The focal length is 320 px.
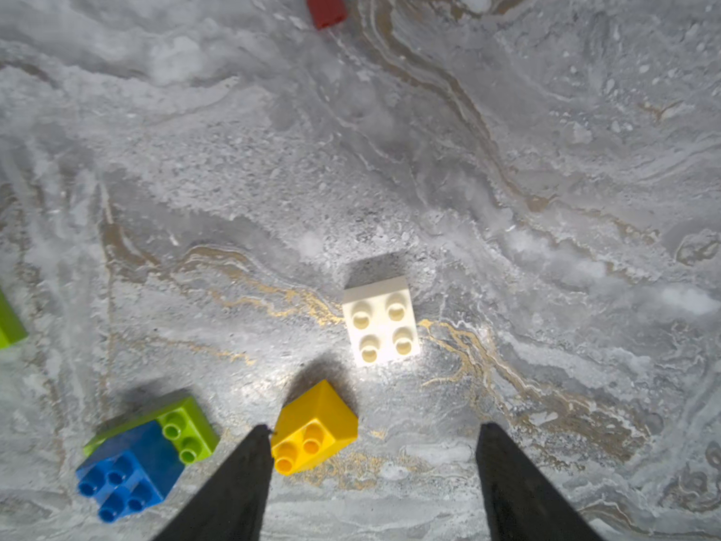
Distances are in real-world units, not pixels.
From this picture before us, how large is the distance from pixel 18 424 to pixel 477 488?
0.268m

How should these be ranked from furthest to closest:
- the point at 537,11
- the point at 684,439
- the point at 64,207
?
the point at 684,439 → the point at 64,207 → the point at 537,11

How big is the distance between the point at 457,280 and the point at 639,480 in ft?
0.564

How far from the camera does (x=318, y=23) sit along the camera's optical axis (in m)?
0.128

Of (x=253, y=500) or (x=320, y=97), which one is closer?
(x=253, y=500)

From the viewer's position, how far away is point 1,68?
14.5 cm

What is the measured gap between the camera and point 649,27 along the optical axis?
13.0 centimetres

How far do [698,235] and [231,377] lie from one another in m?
0.253

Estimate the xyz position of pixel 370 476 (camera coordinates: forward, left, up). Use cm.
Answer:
(19.6, -0.6, -11.6)

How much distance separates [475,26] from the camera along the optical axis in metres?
0.133

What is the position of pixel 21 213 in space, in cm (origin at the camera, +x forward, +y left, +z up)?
(16.1, 16.2, 2.6)

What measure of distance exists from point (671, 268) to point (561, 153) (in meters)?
0.084

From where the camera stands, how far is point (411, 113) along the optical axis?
0.466 ft

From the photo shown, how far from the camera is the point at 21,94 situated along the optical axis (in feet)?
0.483

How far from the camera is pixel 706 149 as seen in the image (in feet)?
0.463

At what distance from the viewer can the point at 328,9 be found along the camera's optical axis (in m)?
0.126

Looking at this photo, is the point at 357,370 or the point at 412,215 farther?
the point at 357,370
